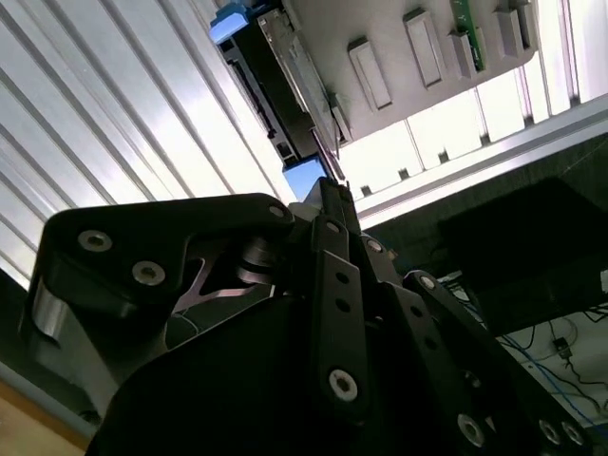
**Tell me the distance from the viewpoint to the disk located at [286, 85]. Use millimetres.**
Its depth is about 175 mm.

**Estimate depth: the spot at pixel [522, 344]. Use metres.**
1.568 m, roughly.

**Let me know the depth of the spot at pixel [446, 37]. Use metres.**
It's about 0.292 m away.

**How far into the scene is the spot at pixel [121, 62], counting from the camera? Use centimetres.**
Estimated at 31.3 cm.

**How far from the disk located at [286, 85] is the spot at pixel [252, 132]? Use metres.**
Best guess: 0.177 m.

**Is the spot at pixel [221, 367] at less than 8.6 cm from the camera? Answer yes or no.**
Yes.

